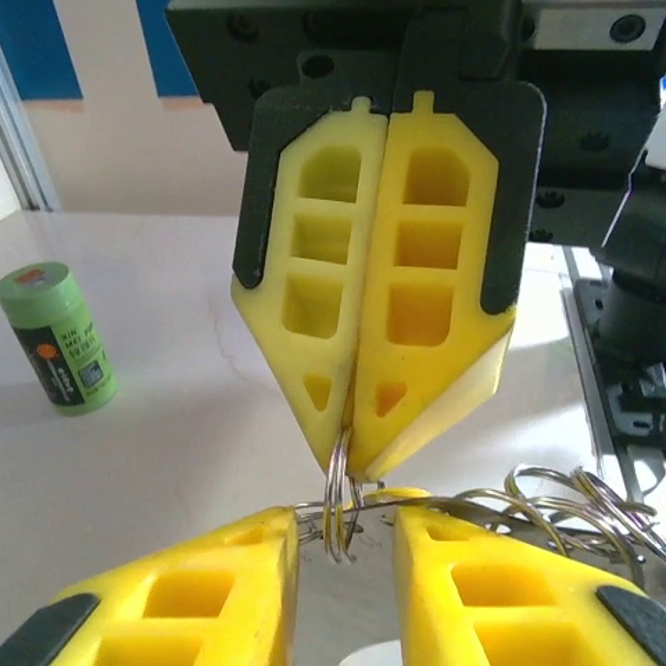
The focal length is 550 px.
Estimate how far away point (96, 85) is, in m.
0.72
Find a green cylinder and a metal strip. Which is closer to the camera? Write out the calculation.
Green cylinder: pixel (40, 299), depth ≈ 35.7 cm
Metal strip: pixel (20, 151), depth ≈ 77.3 cm
Comparison: 35.7 < 77.3
Answer: green cylinder
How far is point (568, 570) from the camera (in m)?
0.07
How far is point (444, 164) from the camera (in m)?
0.10
